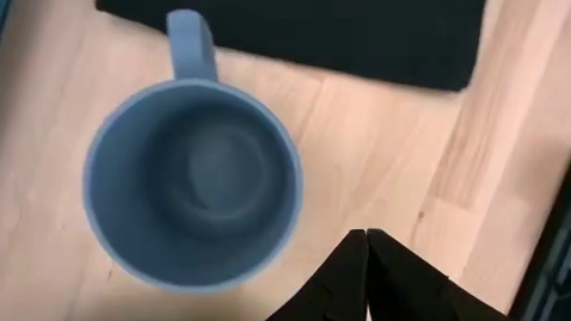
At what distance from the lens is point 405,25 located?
9.73 inches

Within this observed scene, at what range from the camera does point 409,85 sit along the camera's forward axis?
24.9 centimetres

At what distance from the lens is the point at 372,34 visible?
246 millimetres

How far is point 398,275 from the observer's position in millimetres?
72

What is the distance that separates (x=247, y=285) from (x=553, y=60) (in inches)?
10.31

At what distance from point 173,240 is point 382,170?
136mm

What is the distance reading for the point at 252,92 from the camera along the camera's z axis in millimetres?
243

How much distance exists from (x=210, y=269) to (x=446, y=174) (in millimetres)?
169

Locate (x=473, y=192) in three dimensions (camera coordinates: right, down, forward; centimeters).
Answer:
(13.0, 2.2, 25.7)

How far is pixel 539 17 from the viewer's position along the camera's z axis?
0.850 feet

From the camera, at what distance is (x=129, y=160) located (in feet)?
0.60

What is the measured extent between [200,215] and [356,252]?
172 millimetres

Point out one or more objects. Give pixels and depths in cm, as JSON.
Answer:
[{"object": "grey-blue mug", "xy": [194, 184], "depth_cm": 24.1}]

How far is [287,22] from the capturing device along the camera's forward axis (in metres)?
0.24

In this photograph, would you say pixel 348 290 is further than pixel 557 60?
No

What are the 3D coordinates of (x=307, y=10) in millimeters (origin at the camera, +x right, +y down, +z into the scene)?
(14, -93, 242)

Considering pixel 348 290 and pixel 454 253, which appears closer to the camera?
pixel 348 290

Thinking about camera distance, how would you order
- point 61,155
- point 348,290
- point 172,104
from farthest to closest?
point 61,155 → point 172,104 → point 348,290
